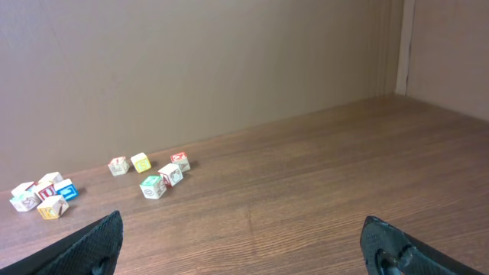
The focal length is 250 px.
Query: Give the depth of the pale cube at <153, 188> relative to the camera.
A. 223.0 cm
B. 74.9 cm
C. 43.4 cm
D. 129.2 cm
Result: C
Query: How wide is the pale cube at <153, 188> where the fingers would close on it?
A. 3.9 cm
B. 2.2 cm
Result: A
